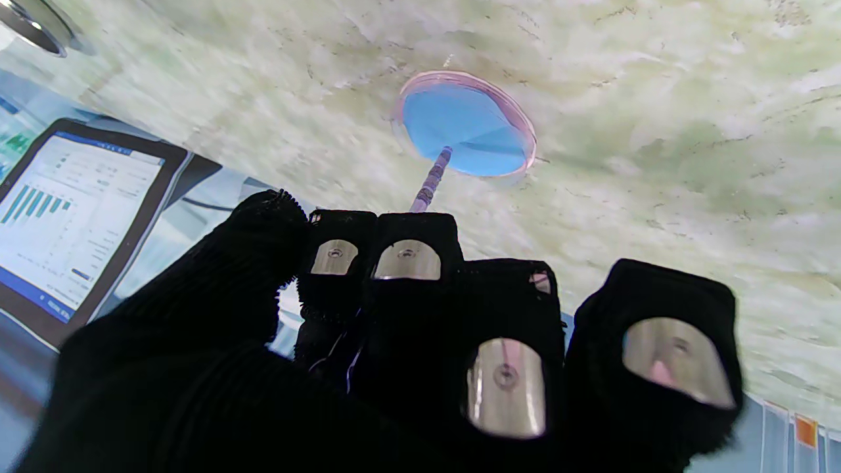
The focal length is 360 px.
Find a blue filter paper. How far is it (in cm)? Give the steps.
Pixel: (463, 134)
Opposite edges: (402, 110), (523, 147)
Apparent span = sqrt((523 - 402)^2 + (147 - 110)^2) = 127 px
Real span ≈ 7.8 cm
Depth = focal length * real span / apparent span = 360 * 7.8 / 127 = 22.1 cm
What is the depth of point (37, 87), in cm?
76.4
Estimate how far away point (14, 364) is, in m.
0.519
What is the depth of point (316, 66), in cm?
22.9
